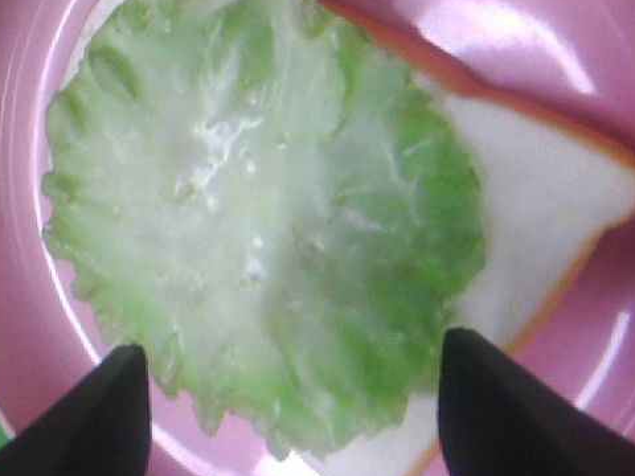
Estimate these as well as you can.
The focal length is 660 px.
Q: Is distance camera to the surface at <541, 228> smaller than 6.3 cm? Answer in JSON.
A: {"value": false}
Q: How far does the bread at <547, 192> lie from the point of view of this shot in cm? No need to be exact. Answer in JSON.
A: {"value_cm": 13}
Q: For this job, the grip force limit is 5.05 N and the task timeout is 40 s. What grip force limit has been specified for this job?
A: 5.05 N
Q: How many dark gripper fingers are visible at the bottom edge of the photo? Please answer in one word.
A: Two
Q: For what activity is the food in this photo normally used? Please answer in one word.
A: Eating
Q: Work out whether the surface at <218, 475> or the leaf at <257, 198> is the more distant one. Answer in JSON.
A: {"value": "surface at <218, 475>"}
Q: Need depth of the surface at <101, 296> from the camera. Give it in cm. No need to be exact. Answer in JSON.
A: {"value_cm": 18}
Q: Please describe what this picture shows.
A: A frilly green lettuce leaf lies on a slice of white bread with a brown crust on a pink plate, with two dark gripper fingers at the bottom of the view.
